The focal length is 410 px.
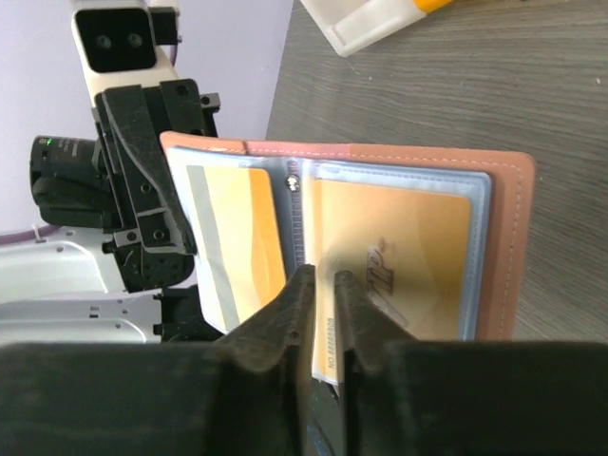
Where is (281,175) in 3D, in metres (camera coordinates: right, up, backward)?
(-0.008, 0.019, -0.149)

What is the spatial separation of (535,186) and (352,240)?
13.4 centimetres

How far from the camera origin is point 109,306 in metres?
0.457

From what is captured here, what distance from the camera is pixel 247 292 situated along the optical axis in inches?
7.29

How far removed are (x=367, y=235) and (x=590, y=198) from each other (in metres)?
0.128

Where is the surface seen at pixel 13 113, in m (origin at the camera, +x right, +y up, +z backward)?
(-0.411, 0.163, -0.608)

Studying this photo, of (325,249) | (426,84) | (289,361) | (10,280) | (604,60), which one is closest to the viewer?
(289,361)

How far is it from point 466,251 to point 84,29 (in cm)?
25.0

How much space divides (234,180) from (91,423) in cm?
13.4

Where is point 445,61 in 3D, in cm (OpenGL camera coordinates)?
(10.3, 12.1, -29.2)

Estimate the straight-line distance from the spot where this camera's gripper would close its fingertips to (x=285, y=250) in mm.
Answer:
21

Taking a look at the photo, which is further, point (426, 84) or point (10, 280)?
point (10, 280)

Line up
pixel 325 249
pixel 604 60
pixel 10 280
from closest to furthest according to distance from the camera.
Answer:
pixel 325 249
pixel 604 60
pixel 10 280

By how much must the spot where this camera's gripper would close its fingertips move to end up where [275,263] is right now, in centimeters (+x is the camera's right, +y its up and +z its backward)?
(-1.8, 0.3, -1.9)

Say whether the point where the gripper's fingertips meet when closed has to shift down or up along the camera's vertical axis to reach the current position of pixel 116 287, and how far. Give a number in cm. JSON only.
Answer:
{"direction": "down", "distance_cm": 3.8}

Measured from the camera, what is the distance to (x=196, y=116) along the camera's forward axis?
25.7 cm

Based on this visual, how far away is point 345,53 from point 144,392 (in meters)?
0.388

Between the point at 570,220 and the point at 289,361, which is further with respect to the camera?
the point at 570,220

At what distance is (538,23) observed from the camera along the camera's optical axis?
22.2cm

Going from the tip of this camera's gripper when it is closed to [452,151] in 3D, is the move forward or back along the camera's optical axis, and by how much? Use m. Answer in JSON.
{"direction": "back", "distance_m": 0.034}

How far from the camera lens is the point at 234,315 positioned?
19.9 centimetres

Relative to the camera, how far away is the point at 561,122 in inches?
8.05

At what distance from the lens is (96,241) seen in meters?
0.369

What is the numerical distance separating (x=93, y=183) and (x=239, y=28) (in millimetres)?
440

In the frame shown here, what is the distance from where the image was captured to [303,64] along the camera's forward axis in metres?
0.547

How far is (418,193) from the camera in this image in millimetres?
121

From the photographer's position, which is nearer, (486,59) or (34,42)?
(486,59)
